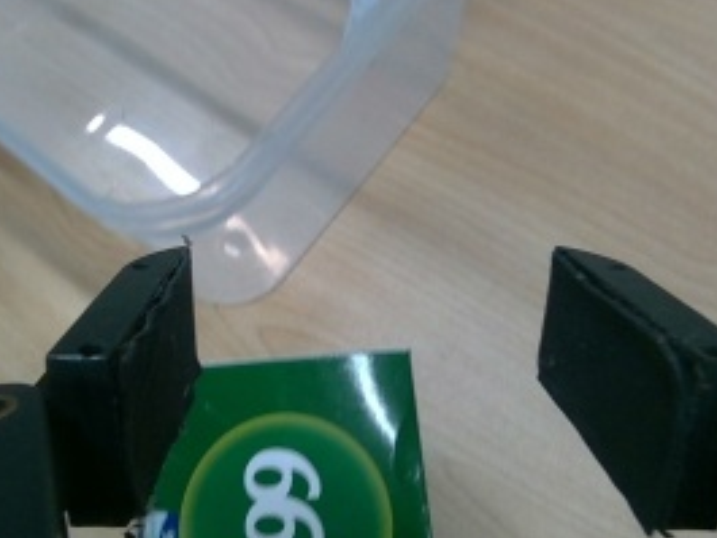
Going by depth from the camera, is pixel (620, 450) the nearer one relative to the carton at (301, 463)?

Yes.

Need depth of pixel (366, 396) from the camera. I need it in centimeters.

It's roughly 15.8 centimeters from the lens.

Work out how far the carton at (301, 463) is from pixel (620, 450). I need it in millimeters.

Around 90 millimeters.

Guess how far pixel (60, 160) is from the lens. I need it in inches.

Maybe 10.7 inches.

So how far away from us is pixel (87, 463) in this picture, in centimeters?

Estimated at 7.0 centimeters.

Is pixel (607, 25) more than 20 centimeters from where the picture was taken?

Yes.

